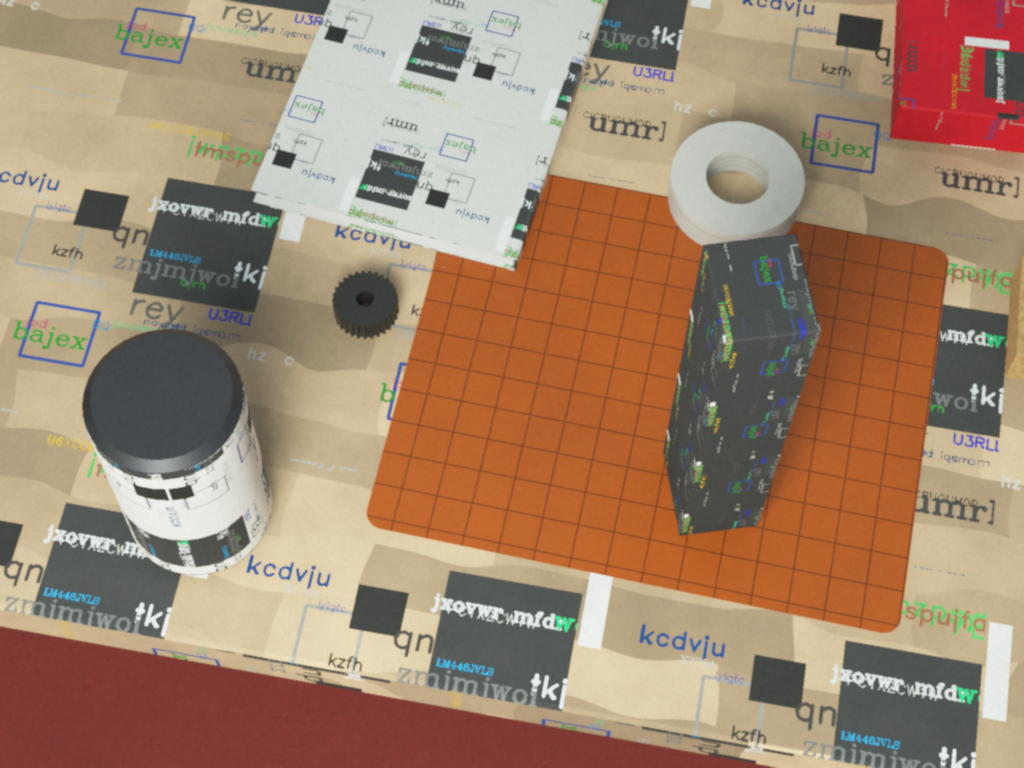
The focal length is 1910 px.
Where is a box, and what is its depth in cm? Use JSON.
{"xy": [738, 380], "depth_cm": 74.5}
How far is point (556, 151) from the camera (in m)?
0.979
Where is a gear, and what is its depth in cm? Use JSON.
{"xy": [371, 314], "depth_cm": 92.4}
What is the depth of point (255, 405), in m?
0.915
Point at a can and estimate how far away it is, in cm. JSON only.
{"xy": [179, 449], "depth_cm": 77.0}
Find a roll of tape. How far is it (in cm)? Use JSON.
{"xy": [742, 156], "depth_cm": 96.4}
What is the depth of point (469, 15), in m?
1.004
